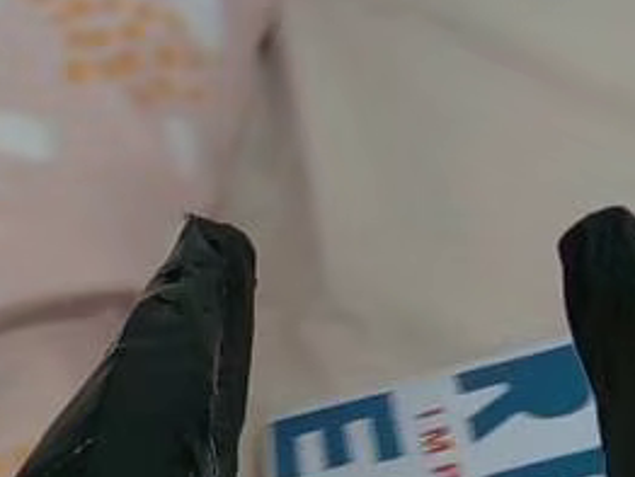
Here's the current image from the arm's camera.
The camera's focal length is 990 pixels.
- the surface at x=3, y=354 z-depth: 22.6 cm
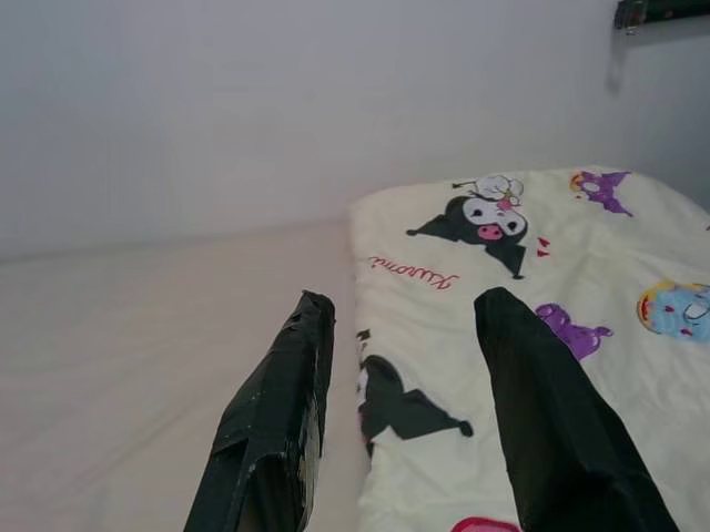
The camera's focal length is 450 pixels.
- the surface at x=424, y=149 z-depth: 93.3 cm
